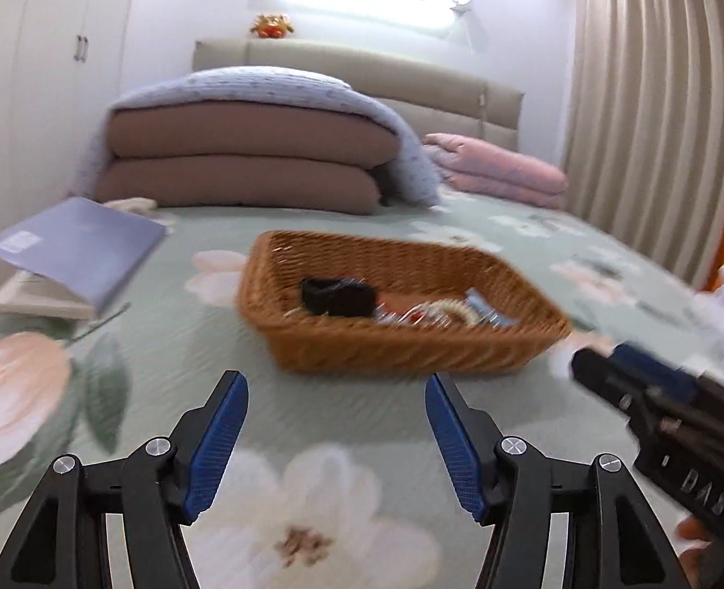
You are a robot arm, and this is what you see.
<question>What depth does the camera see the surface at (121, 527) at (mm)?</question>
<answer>Roughly 123 mm from the viewpoint.</answer>
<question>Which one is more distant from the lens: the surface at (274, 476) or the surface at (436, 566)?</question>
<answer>The surface at (274, 476), by depth.</answer>
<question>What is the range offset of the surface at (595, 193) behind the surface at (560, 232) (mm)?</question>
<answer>Looks like 730 mm.</answer>
